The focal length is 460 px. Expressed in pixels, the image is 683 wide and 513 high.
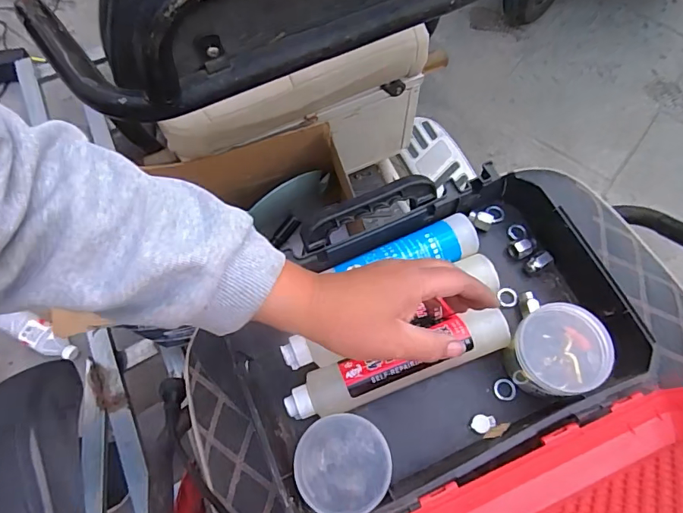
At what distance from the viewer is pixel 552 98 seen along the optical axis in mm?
1255

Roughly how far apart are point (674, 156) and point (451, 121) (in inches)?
23.27

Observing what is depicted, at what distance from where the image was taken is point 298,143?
2.229 feet

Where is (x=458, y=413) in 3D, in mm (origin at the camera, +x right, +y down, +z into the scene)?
(117, 156, 453)

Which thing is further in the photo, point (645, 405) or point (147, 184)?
point (645, 405)

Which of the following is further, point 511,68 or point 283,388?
point 511,68

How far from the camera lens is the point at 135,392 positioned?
0.96 meters

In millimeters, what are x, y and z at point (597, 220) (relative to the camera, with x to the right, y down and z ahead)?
(301, -42, 535)

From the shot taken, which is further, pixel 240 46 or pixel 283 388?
pixel 283 388

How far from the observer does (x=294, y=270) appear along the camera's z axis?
1.052ft

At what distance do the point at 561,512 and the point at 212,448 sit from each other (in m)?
0.32

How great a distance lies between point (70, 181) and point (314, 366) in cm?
27.3

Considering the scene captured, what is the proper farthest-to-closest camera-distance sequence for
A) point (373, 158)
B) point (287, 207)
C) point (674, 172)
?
point (674, 172)
point (373, 158)
point (287, 207)

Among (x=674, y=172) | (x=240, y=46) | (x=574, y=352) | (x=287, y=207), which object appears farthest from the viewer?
(x=674, y=172)

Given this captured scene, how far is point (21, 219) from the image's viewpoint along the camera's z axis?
0.805 feet

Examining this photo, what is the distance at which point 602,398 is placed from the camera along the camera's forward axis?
15.59 inches

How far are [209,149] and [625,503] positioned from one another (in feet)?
1.95

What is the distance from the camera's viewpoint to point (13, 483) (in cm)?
27.5

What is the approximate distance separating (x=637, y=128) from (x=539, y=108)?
259 mm

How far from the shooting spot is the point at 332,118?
0.69 meters

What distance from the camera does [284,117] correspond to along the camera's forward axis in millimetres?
616

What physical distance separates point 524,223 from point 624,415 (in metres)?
0.22

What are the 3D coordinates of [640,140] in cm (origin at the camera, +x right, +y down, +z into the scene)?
(79.3, -30.9, 120.7)
